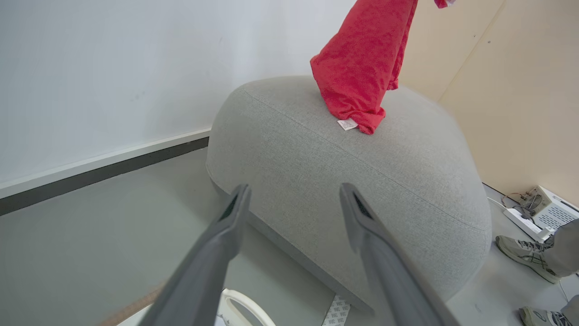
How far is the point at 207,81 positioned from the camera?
0.630 meters

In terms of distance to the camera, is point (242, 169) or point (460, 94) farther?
point (460, 94)

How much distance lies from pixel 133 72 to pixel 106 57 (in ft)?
0.187

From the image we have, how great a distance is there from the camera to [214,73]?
0.632 metres

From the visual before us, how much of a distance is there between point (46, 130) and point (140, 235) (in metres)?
0.260

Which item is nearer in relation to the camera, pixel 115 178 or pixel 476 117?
pixel 115 178

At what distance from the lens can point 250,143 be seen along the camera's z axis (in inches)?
15.22

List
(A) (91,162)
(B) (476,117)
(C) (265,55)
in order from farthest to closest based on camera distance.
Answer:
(B) (476,117) > (C) (265,55) > (A) (91,162)

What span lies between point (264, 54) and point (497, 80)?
3.620 feet

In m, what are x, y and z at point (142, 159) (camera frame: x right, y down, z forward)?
(-0.382, -0.034, 0.559)

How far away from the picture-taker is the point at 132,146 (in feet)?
1.788

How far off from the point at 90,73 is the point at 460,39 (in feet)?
4.739

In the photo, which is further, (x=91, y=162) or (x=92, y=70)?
(x=91, y=162)

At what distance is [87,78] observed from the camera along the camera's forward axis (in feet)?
1.301

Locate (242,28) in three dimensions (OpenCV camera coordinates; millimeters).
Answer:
(-139, -416, 626)

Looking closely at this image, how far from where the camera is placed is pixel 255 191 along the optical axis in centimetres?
40.5

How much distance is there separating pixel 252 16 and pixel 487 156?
1291 mm

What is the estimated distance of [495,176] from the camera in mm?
1122

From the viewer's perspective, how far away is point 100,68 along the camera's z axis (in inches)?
15.93

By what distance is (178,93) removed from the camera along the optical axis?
0.576 meters

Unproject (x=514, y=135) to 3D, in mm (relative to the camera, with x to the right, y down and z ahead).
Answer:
(1081, -183, 1023)

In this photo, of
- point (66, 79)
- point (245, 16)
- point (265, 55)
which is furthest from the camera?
point (265, 55)

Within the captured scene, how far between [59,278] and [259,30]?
2.492 feet
